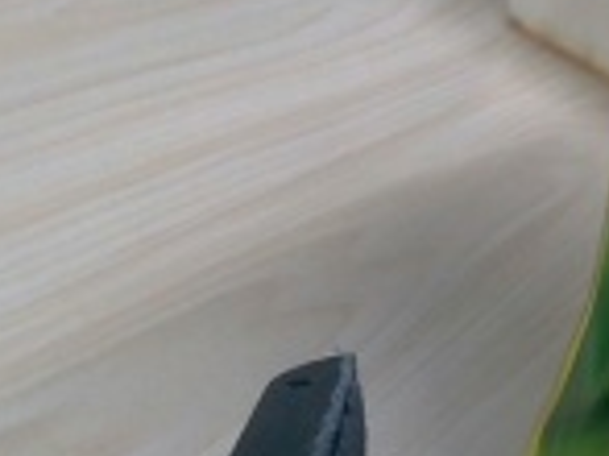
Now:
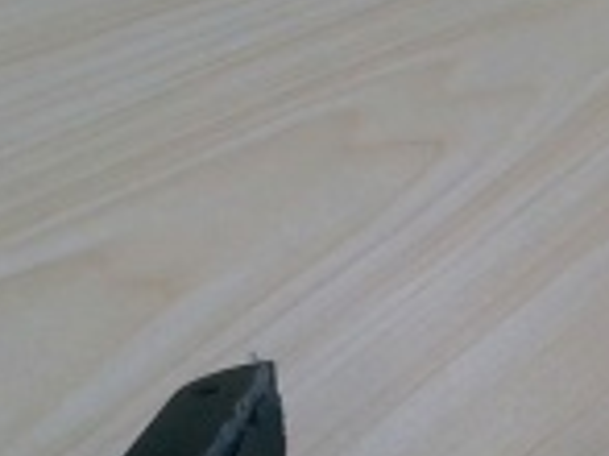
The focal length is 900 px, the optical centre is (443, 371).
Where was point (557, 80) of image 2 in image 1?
[452, 245]
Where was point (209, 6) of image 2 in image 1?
[139, 188]
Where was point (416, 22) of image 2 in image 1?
[326, 197]
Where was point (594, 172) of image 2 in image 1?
[486, 327]
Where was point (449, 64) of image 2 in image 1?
[356, 234]
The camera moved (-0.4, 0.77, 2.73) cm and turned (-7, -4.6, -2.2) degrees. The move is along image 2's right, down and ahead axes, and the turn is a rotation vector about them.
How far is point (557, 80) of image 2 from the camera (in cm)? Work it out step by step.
Match in image 1: (452, 245)
Lens distortion: small
With the camera's turn undone = (452, 245) rotated by (7, 4.6, 2.2) degrees = (533, 131)
Parallax in y = 131 − 80 = 51 px
Pixels from centre = 131 − 371 = -240 px
Depth = (focal length × move down − pixels from centre × move ahead) / parallax = (900 × 0.77 − (-240) × 2.73) / 51 = (693 − (-655.2)) / 51 = 1348.2 / 51 = 26.4 cm
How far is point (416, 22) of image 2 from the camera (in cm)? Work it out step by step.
Match in image 1: (326, 197)
Lens distortion: small
With the camera's turn undone = (326, 197) rotated by (7, 4.6, 2.2) degrees = (405, 78)
Parallax in y = 78 − 22 = 56 px
Pixels from centre = 78 − 371 = -293 px
Depth = (focal length × move down − pixels from centre × move ahead) / parallax = (900 × 0.77 − (-293) × 2.73) / 56 = (693 − (-799.89)) / 56 = 1492.89 / 56 = 26.7 cm
